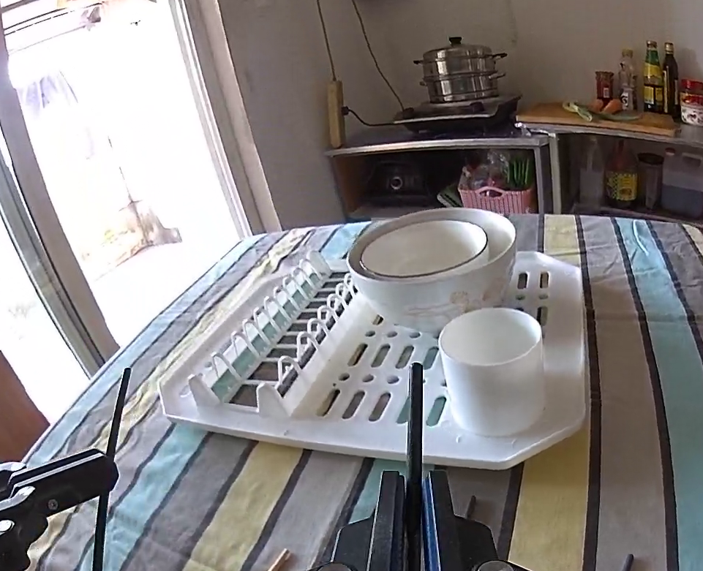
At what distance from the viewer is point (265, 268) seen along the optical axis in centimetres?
66.1

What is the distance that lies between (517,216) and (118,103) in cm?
278.2

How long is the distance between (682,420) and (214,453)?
14.57 inches

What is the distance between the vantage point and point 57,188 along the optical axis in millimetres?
2299

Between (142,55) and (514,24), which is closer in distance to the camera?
(514,24)

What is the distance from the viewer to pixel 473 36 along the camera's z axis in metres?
1.474

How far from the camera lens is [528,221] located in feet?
1.934

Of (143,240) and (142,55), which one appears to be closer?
(142,55)

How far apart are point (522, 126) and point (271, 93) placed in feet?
2.433

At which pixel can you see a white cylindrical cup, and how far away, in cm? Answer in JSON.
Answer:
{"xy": [490, 370], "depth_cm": 25.1}

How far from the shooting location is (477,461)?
0.255m

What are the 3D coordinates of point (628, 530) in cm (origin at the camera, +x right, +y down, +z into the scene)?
(16.0, 13.7, 19.6)

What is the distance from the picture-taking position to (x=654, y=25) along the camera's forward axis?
1.072 m

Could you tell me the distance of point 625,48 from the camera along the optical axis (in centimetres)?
117.6

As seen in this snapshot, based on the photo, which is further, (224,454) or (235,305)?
(235,305)

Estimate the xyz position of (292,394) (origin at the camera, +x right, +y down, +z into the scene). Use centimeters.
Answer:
(-4.9, 8.7, 35.8)

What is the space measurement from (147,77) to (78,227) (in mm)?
1086

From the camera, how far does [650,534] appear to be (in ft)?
0.615
